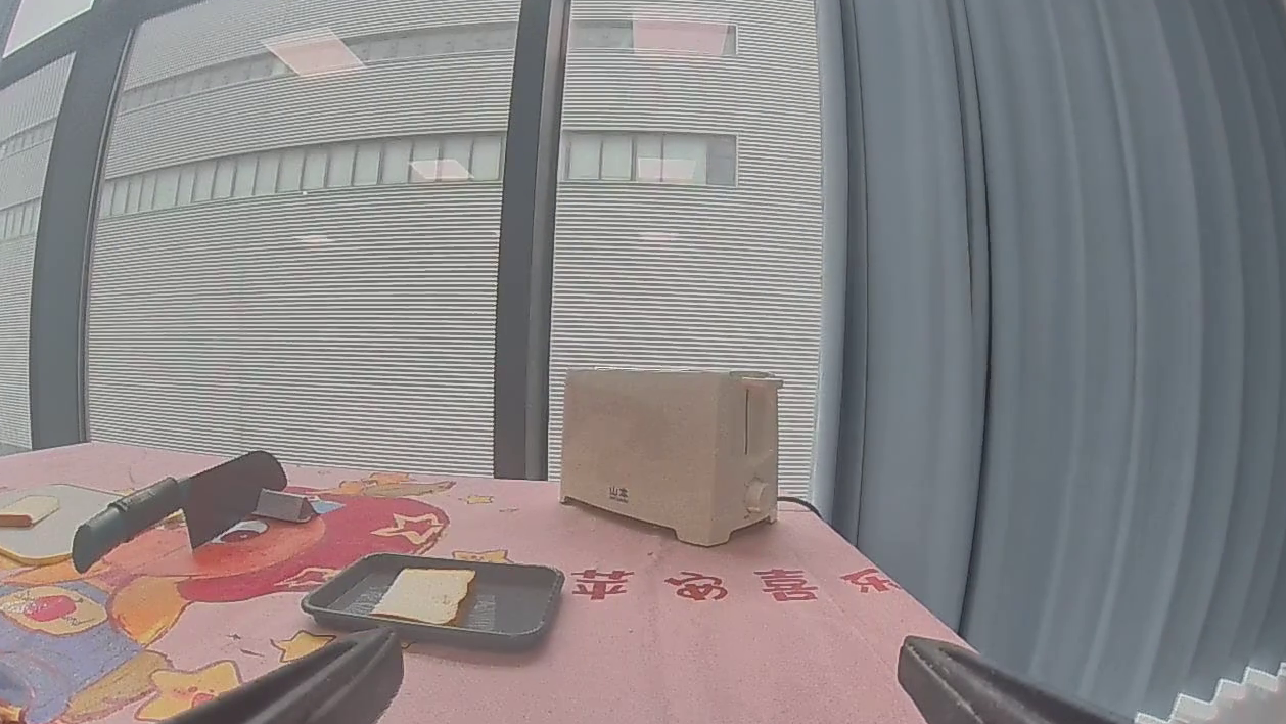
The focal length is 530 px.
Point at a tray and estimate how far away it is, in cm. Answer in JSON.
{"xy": [507, 613], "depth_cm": 32.5}
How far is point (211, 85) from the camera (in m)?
1.08
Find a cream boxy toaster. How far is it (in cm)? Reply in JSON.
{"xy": [678, 449], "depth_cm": 50.0}
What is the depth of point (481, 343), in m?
1.12
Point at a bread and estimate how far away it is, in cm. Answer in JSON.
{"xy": [432, 596], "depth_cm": 31.9}
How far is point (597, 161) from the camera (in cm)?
104.7
